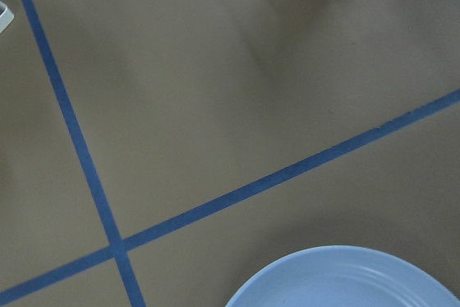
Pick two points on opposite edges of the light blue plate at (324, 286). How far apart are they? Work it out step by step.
Physical size ≈ 14.0 cm
Edges: (242, 286), (443, 286)
Size in the image = 443 − 242 = 201 px
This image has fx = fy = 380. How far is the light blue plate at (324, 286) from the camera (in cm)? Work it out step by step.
Depth = focal length × physical size ÷ size in the image = 380 × 14.0 ÷ 201 = 26.5 cm
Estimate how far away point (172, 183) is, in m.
0.31
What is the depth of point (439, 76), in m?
0.33
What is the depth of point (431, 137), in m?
0.32
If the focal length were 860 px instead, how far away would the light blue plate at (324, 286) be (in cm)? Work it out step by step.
Depth = focal length × physical size ÷ size in the image = 860 × 14.0 ÷ 201 = 59.9 cm
